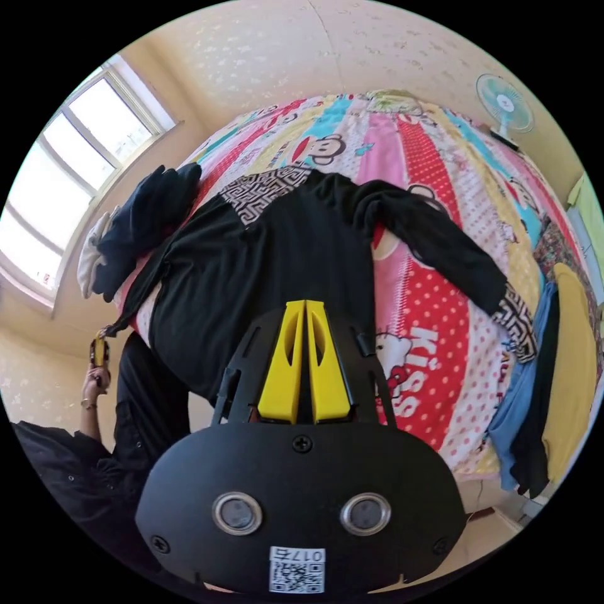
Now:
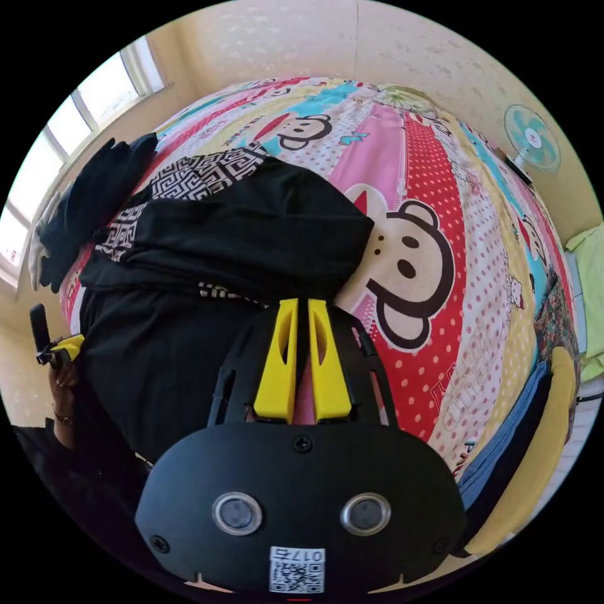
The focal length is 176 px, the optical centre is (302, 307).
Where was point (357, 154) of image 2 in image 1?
[371, 160]
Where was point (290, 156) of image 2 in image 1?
[326, 169]
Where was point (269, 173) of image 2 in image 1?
[317, 181]
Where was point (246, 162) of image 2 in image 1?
[298, 174]
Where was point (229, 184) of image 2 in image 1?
[291, 190]
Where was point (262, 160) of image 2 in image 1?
[309, 172]
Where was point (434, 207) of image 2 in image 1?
[431, 186]
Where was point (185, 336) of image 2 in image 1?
[285, 279]
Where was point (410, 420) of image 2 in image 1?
[450, 310]
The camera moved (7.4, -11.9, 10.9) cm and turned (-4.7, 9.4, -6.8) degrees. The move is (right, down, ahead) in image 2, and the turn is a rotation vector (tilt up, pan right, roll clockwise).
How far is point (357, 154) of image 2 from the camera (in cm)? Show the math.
In image 1: (371, 160)
Lens distortion: too large to triangulate
Estimated depth ≈ 27.5 cm
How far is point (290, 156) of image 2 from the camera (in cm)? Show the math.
In image 1: (326, 169)
Lens distortion: too large to triangulate
Estimated depth ≈ 28.9 cm
